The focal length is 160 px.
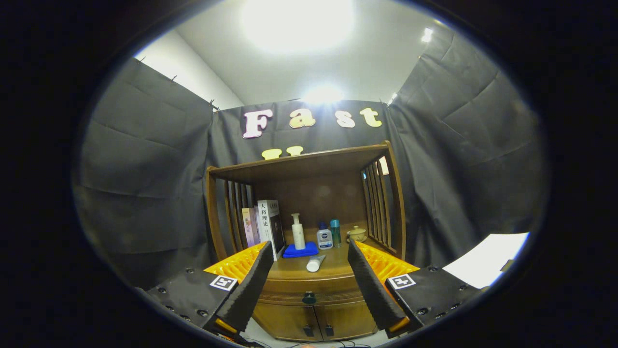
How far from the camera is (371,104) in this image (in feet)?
5.82

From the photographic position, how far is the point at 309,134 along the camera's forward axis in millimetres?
1517

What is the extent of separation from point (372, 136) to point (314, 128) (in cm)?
63.8

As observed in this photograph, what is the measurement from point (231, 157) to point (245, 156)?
14.1 centimetres

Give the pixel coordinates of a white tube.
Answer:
(315, 263)

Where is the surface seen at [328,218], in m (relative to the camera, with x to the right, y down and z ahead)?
(0.072, 0.199, 0.707)

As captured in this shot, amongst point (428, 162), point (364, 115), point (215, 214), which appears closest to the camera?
point (215, 214)

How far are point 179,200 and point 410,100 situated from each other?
86.17 inches

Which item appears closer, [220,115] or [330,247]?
[330,247]

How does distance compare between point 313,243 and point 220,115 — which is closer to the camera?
point 313,243

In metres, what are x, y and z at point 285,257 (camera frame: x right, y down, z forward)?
(-0.102, 0.334, 0.523)

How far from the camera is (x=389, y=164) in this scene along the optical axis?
40.2 centimetres

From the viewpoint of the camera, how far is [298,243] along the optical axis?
1.912ft

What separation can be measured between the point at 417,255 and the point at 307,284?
1.06 metres

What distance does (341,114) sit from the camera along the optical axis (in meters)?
1.65

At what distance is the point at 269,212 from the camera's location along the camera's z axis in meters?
0.54

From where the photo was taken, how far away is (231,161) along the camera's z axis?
1299mm

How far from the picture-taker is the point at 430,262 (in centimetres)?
73.4

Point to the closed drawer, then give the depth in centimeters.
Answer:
(309, 286), 33.2 centimeters
